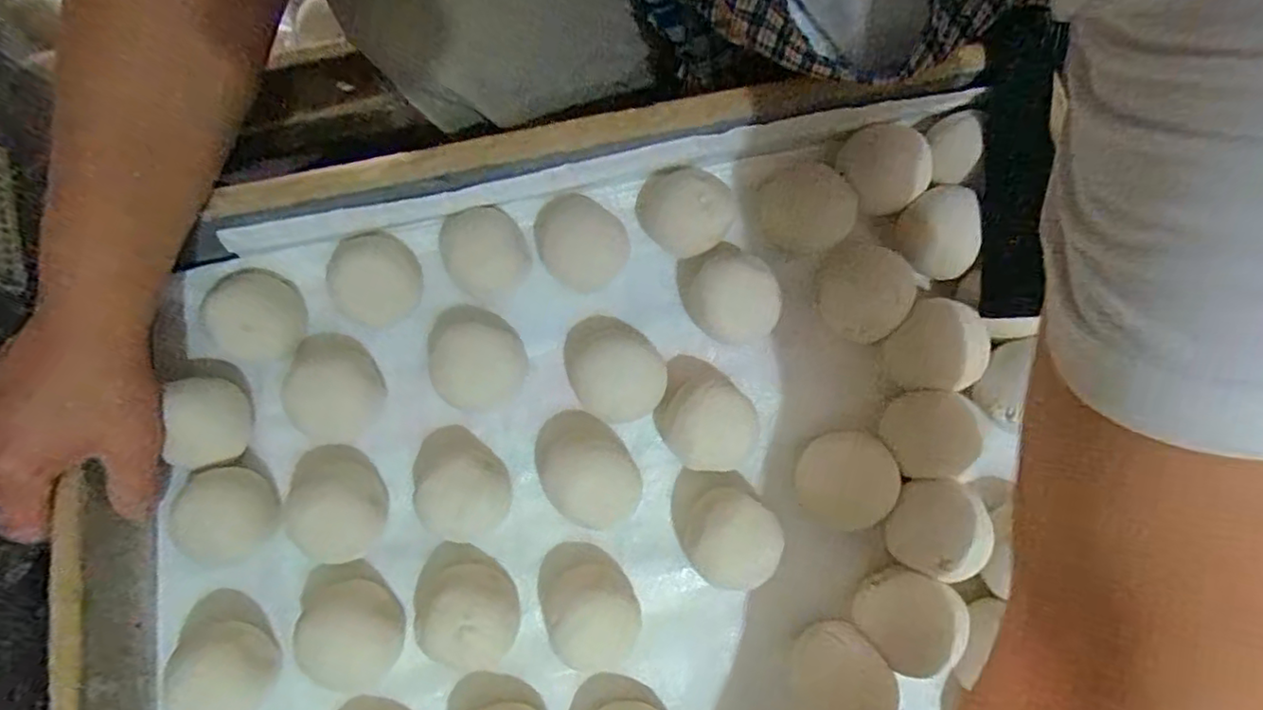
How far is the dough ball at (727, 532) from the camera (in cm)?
35.7
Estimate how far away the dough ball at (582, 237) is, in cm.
41.3
